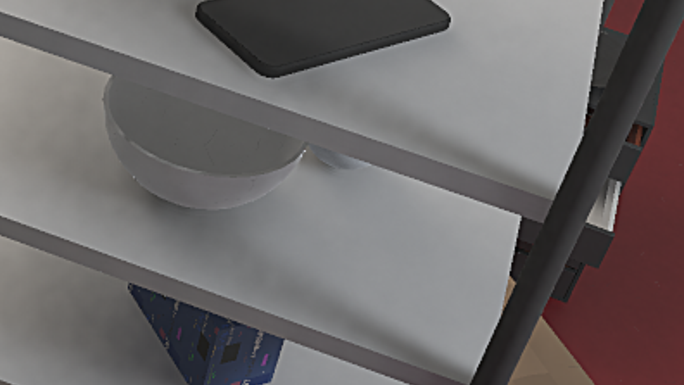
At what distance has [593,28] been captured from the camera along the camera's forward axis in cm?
87.4

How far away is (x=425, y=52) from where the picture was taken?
0.797 m

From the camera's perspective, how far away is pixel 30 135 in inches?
34.51

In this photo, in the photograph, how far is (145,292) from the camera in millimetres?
969

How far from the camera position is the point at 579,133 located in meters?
0.767

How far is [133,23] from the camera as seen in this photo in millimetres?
744

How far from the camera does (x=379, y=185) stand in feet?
3.055

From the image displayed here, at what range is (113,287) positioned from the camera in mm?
994
